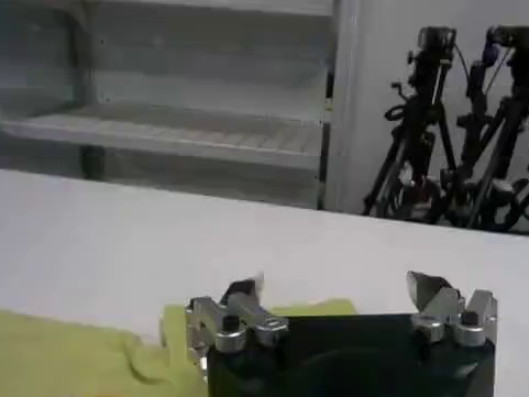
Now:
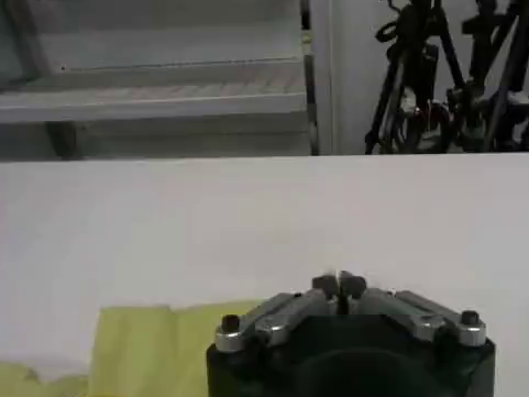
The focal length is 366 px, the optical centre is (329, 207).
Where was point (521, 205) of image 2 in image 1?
[476, 266]
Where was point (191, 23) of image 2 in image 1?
[227, 80]
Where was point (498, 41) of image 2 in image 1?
[487, 136]
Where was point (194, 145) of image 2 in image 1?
[207, 184]
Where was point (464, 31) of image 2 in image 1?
[459, 124]
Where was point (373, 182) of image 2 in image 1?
[367, 234]
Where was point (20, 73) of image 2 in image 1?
[70, 98]
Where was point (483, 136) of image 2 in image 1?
[469, 214]
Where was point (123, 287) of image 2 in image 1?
[177, 280]
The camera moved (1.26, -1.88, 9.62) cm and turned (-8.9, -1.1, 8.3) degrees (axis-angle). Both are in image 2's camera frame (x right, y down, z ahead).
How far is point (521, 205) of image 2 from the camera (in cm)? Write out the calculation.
Match in image 1: (476, 266)
Lens distortion: small
Without the rotation = (476, 266) rotated by (8.9, 1.1, -8.3) degrees = (486, 187)
Shift in x = 486 - 521 = -35 px
Pixels from centre = 486 - 329 = 157 px
Depth = (focal length · move right - pixels from centre · move ahead) / shift = (366 · 1.26 - 157 · 9.62) / (-35) = (461.16 - 1510.34) / (-35) = -1049.18 / (-35) = 30.0 cm
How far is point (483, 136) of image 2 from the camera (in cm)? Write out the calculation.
Match in image 1: (469, 214)
Lens distortion: small
Without the rotation = (469, 214) rotated by (8.9, 1.1, -8.3) degrees = (474, 136)
Shift in x = 474 - 483 = -9 px, too small to triangulate
Estimated depth ≈ 94.4 cm
